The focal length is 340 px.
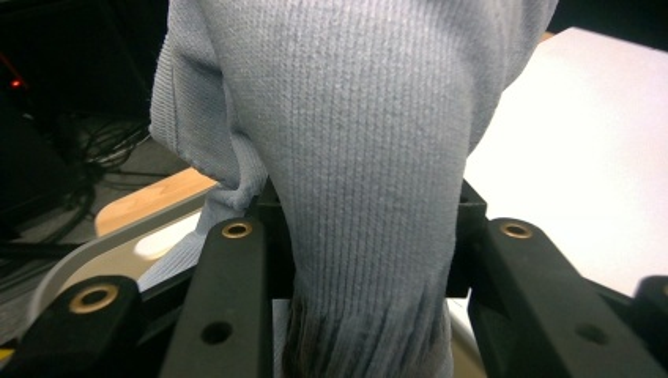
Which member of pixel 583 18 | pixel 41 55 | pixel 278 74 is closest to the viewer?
pixel 278 74

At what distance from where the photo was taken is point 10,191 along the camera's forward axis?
3.660ft

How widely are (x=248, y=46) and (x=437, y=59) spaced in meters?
0.034

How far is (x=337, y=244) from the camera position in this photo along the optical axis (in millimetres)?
68

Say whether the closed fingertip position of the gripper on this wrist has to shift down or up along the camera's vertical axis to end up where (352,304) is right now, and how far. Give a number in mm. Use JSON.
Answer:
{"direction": "down", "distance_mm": 23}

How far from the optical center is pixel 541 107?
449mm

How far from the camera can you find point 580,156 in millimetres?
381

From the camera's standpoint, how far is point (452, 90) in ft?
0.207

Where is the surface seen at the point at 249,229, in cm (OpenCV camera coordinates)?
(-1.9, 0.9, 7.7)

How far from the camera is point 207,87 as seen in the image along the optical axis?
0.095 metres

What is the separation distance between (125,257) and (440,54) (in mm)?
258

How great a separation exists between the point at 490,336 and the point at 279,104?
2.50 inches

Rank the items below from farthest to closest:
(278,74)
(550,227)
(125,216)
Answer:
(125,216), (550,227), (278,74)

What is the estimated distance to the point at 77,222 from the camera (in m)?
1.277

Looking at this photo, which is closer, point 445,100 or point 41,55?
point 445,100

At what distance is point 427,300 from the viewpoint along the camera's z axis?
0.243 ft

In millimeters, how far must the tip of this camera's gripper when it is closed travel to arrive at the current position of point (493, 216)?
266

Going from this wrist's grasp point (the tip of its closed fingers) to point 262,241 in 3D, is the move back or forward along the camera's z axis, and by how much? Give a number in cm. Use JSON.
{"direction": "back", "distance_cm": 3.9}

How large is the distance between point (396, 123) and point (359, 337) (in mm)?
46

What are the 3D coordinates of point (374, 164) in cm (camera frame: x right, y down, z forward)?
(0.7, -0.4, 6.2)

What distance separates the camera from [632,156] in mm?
375

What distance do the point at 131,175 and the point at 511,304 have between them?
5.477 ft

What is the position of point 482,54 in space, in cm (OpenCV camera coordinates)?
(2.8, -2.6, 6.5)

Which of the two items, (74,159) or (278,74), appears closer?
(278,74)

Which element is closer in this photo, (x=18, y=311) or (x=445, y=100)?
(x=445, y=100)

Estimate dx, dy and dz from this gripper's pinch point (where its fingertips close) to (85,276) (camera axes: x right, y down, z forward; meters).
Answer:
(-0.179, 0.058, 0.120)
